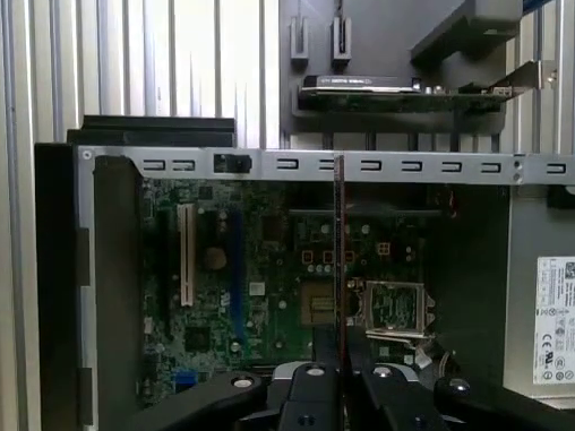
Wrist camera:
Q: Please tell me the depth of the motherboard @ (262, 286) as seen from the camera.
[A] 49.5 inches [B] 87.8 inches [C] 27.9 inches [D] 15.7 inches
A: D
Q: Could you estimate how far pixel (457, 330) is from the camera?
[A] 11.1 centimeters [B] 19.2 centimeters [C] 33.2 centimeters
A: C
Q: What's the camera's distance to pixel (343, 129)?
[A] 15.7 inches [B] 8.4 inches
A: A
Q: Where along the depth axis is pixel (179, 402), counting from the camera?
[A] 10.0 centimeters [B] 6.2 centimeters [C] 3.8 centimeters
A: A
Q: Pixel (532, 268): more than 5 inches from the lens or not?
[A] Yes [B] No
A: A
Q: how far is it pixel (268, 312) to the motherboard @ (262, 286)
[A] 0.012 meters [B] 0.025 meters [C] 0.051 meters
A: B
